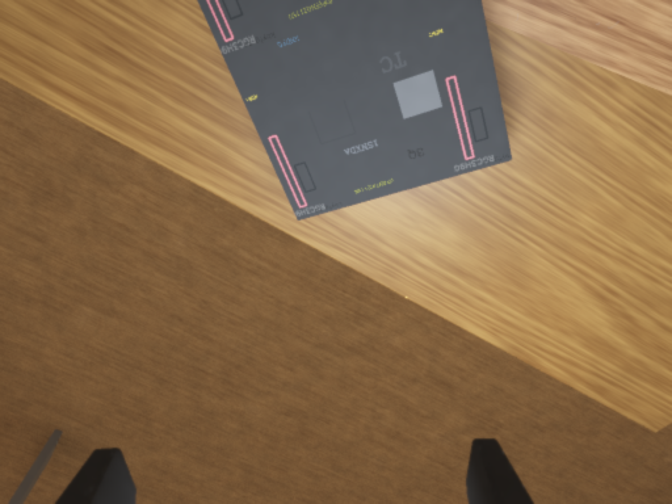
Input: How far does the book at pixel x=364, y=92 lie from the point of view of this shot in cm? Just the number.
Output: 31.8
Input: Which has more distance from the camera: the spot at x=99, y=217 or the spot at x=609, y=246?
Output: spot at x=99, y=217
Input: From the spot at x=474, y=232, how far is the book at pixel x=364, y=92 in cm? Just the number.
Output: 14.8
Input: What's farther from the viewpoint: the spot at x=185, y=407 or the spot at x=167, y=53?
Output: spot at x=185, y=407
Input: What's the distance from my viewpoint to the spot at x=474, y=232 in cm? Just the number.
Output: 40.1
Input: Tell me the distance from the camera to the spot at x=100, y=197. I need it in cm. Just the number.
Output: 147.2
